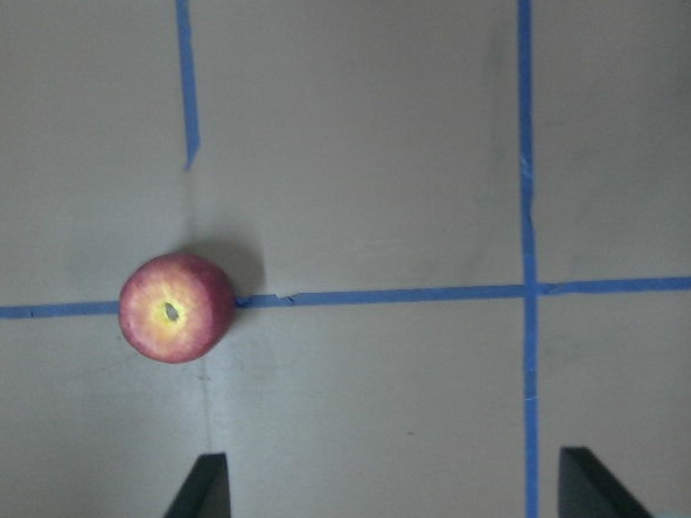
[request] Is pixel column 224, row 463 at less than 3 inches from the camera?
[reply] no
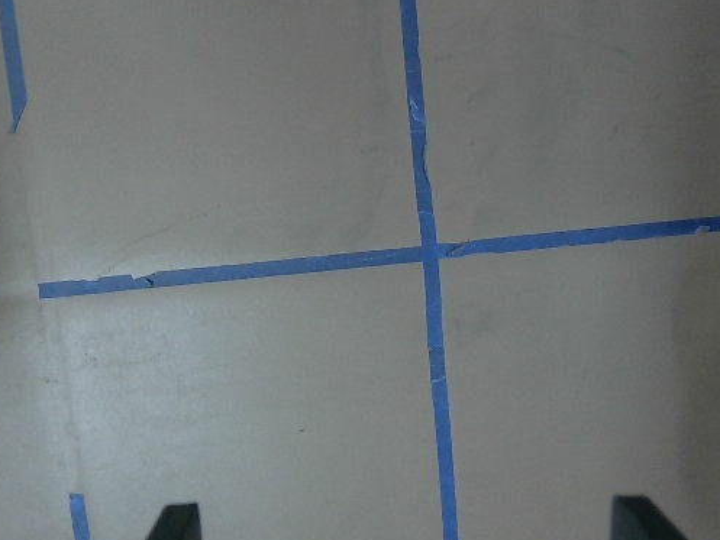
[request] Is pixel column 299, row 128 at less than 30 inches from the camera?
[reply] yes
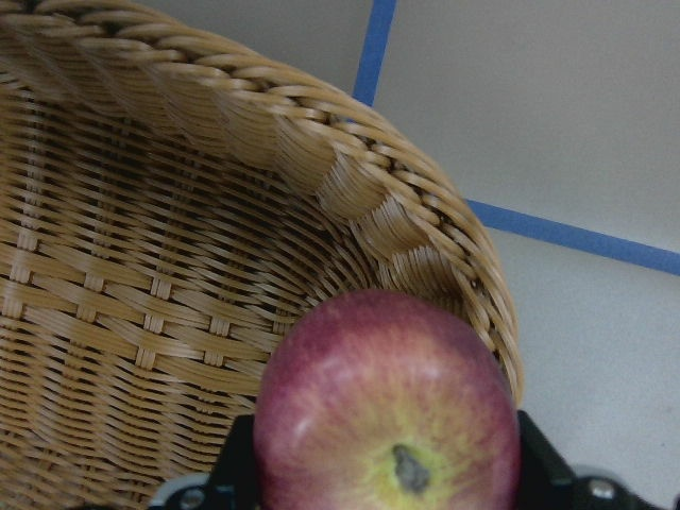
[request] Is pixel column 362, row 124 at less than 2.5 inches from the camera?
[reply] no
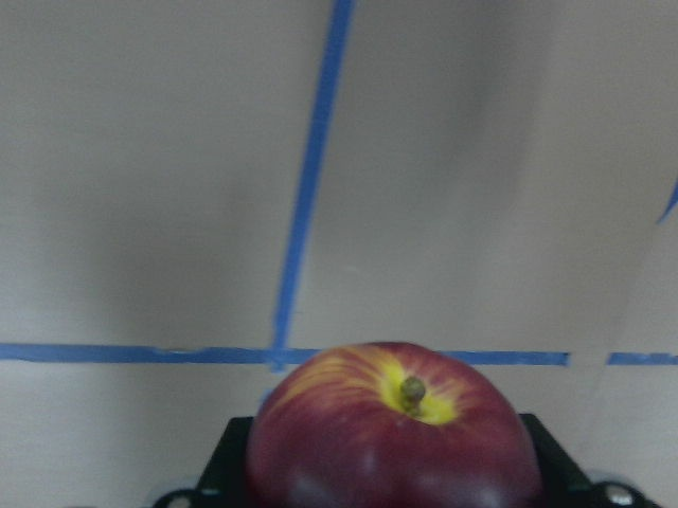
[request] Is pixel column 250, row 33 at less than 4 inches from the camera?
[reply] no
